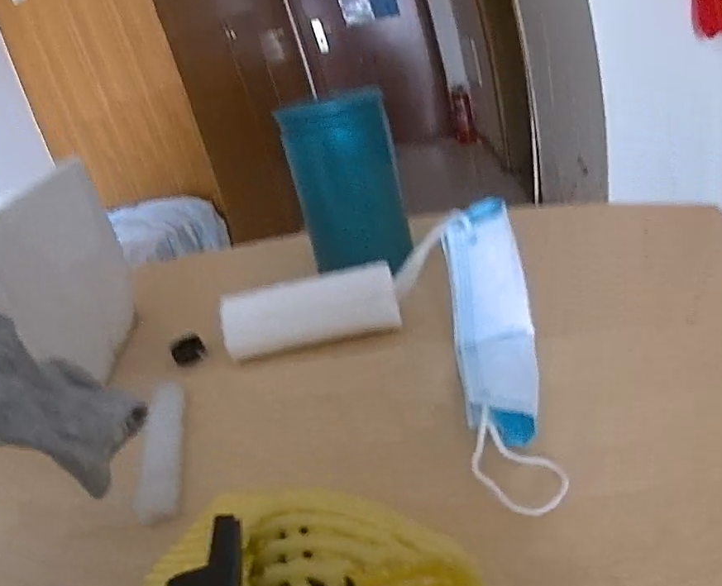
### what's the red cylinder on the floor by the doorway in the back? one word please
extinguisher

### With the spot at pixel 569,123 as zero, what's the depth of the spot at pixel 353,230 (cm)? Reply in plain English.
Roughly -129.6 cm.

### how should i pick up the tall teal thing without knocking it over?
grip it gently around the middle of its sides and lift it straight up.

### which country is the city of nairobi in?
kenya

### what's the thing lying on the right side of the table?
it's a light blue and white disposable face mask.

